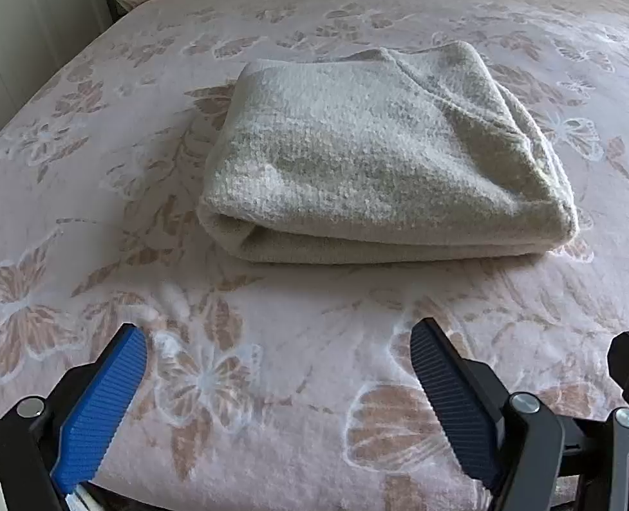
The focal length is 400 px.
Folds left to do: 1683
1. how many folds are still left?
There are 1683 folds left to do.
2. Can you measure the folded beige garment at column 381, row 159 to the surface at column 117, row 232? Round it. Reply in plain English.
Approximately 21 cm.
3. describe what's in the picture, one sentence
A folded, light beige-grey piece of fabric lies on a bed with a patterned cover, with the gripper's fingers in the foreground.
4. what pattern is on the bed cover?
It has a print of brownish flowers and leaves on a pale pinkish background.
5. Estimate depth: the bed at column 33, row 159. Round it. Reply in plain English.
Maybe 38 cm.
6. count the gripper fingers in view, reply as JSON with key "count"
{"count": 2}
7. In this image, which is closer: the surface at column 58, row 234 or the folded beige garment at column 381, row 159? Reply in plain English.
The folded beige garment at column 381, row 159 is closest.
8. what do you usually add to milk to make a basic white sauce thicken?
A roux of butter and flour
